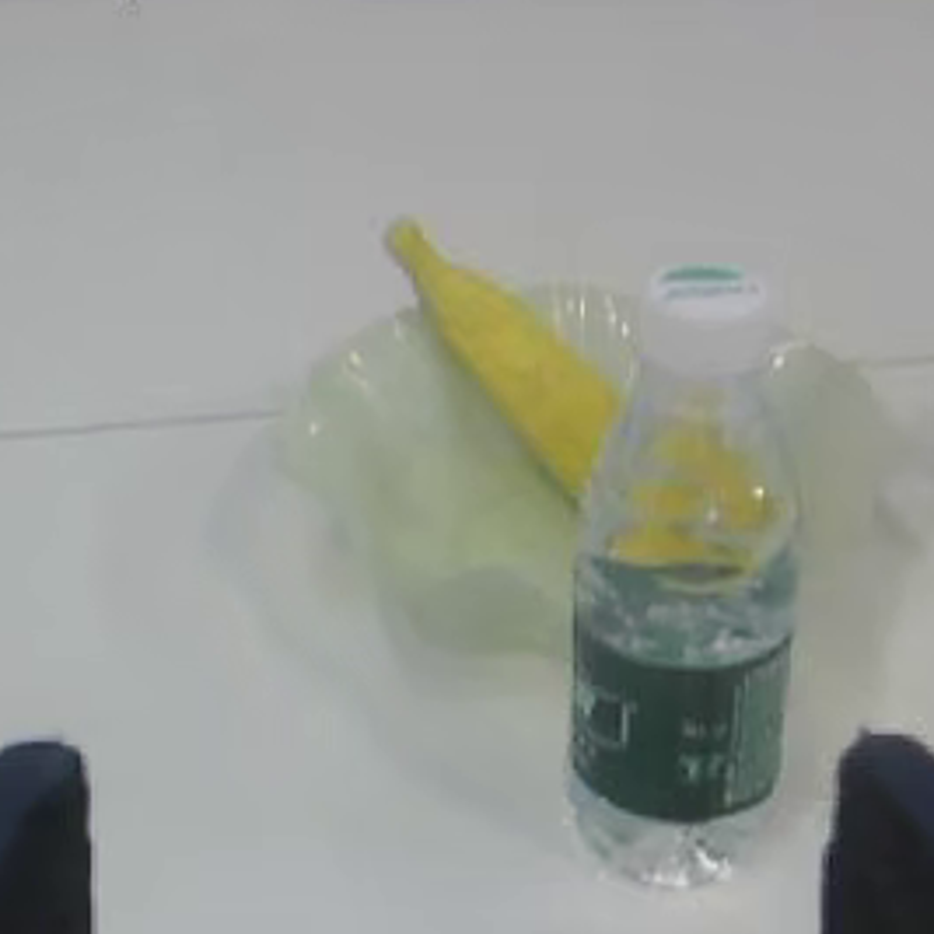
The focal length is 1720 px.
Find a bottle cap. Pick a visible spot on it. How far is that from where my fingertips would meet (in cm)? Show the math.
Where the fingertips would meet: pixel (458, 860), depth ≈ 12.0 cm
Bottle cap: pixel (708, 323), depth ≈ 40.0 cm
Ahead = object depth - fingertip depth = 40.0 - 12.0 = 28.0 cm
Right of the fingertips ≈ 6.3 cm
Down from the fingertips ≈ -5.1 cm
Straight-line distance = √(ahead² + right² + down²) = √(28.0² + 6.3² + (-5.1)²) = 29.1 cm
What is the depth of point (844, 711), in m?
0.544
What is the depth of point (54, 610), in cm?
59.2
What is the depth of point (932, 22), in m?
1.114
